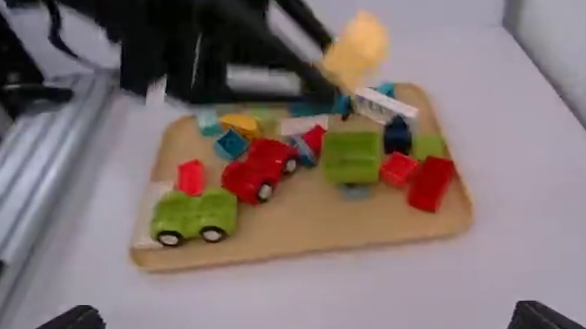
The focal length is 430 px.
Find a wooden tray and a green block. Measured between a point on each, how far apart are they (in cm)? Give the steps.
Wooden tray: pixel (324, 235), depth: about 46.3 cm
Green block: pixel (351, 157), depth: about 48.9 cm
Gap in the image plane: about 9.1 cm
Depth gap = 48.9 - 46.3 = 2.6 cm
Distance = sqrt(gap in the image plane^2 + depth gap^2) = sqrt(9.1^2 + 2.6^2) = 9.5 cm
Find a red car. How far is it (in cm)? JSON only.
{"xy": [261, 170], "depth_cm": 51.0}
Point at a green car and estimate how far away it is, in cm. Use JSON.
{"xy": [196, 215], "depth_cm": 48.4}
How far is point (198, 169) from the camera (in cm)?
55.2
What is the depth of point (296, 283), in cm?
43.2
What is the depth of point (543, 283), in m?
0.391
